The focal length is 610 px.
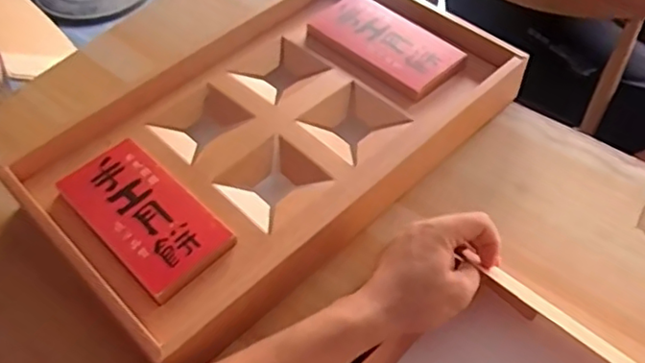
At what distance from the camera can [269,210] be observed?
1.865ft

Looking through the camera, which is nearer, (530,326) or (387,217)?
(530,326)

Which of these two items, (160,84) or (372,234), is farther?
(160,84)

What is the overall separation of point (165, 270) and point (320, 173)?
17.6 cm

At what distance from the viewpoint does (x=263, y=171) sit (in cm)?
60.5

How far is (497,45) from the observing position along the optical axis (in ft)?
2.15

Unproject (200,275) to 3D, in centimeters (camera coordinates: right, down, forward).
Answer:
(-10.5, 8.0, 51.9)

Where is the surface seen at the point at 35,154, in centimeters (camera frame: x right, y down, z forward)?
(-28.1, -2.7, 59.4)

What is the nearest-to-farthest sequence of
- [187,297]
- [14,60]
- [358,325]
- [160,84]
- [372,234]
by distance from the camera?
[358,325]
[187,297]
[372,234]
[160,84]
[14,60]

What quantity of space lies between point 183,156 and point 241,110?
8.0 centimetres

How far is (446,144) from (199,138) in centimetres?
25.8

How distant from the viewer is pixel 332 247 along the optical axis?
560 millimetres

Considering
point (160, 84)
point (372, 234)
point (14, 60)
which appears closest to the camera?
point (372, 234)

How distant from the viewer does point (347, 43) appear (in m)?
0.69

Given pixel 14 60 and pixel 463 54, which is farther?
pixel 14 60

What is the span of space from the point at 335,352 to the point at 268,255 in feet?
0.34

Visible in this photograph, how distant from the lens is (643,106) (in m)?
1.03

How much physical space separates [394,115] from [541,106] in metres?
0.59

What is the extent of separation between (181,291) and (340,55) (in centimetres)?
32.6

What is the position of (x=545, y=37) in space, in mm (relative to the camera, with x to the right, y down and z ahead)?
(404, -260, 1095)

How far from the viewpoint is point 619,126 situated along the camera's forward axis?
1062 mm

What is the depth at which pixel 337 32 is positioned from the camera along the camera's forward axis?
70.2cm

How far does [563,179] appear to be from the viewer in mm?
622
